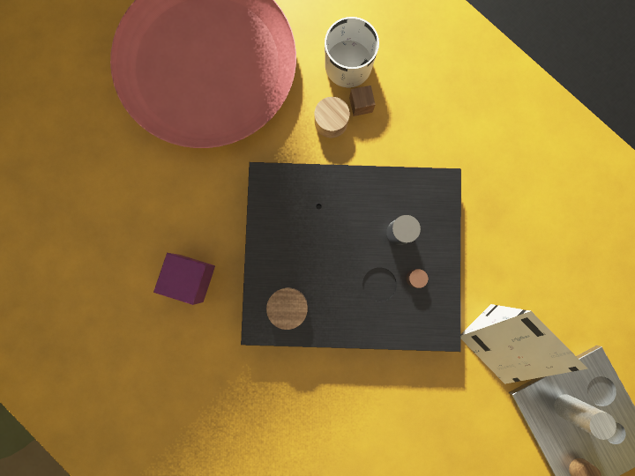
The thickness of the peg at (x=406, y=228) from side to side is 2.5 cm.
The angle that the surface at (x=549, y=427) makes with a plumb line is 90 degrees.
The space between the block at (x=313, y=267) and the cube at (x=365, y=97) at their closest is 6.0 cm.
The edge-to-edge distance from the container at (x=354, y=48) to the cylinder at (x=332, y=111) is 2.2 cm.
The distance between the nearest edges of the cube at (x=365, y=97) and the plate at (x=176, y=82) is 6.0 cm.
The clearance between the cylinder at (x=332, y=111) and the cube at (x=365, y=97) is 0.7 cm.
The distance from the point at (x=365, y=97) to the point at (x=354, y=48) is 6.2 cm.
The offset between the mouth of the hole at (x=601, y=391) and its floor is 0.5 cm.
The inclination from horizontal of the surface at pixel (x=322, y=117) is 0 degrees.
